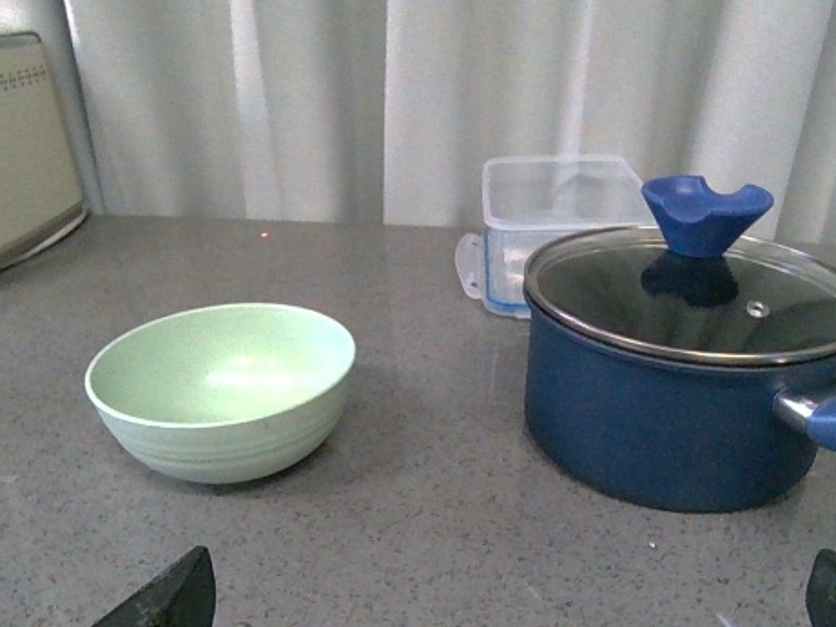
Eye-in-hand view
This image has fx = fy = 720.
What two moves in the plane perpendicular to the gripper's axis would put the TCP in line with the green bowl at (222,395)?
Left: 13.4 centimeters, down: 13.5 centimeters
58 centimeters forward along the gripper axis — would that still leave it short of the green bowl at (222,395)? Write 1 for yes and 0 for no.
0
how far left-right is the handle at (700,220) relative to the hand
Right: 10.9 centimeters
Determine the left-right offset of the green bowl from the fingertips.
Left: 13.4 centimeters
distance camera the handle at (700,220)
32.3 centimeters
